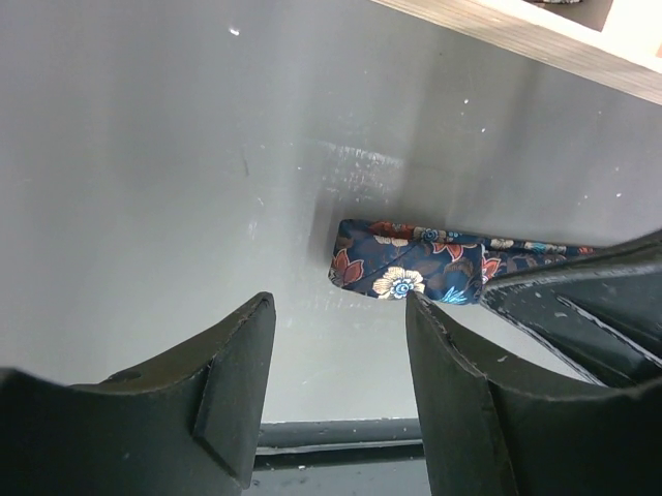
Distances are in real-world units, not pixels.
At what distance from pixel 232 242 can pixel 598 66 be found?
0.727 ft

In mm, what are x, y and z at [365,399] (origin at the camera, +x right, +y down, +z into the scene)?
(21, 107, 287)

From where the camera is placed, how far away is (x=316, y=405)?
0.276 meters

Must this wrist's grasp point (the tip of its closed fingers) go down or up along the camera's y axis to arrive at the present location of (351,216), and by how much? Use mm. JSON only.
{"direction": "up", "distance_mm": 38}

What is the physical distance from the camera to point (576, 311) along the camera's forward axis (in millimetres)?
175

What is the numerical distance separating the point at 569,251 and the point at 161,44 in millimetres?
282

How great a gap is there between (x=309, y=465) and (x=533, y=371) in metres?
0.262

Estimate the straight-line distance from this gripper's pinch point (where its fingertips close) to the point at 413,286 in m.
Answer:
0.069

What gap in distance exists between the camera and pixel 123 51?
17.6 centimetres

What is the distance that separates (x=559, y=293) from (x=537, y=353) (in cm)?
17.2

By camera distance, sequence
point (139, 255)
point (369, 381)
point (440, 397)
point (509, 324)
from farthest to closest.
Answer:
point (509, 324)
point (369, 381)
point (139, 255)
point (440, 397)

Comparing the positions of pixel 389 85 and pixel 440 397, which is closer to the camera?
pixel 440 397

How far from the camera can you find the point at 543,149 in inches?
10.11

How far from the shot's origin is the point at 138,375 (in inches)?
2.94

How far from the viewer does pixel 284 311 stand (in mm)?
244

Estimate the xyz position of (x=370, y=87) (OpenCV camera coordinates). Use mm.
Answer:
(18, -85, 212)

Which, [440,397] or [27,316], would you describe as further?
[27,316]

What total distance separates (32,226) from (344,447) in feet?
0.812

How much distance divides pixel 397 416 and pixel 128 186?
0.789 ft

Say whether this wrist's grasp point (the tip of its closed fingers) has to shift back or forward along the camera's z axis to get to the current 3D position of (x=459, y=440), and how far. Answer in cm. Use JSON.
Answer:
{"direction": "back", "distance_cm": 6.8}

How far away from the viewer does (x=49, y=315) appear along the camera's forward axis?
20.6cm

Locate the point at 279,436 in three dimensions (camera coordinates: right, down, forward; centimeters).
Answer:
(-3.9, 13.1, 27.9)

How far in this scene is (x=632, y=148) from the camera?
27.7 centimetres

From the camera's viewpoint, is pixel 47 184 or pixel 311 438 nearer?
pixel 47 184

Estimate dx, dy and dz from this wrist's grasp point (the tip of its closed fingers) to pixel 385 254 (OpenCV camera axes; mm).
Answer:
(24, -16, 54)

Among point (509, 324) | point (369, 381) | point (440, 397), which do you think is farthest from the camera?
point (509, 324)

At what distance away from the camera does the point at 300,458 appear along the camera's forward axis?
291 millimetres
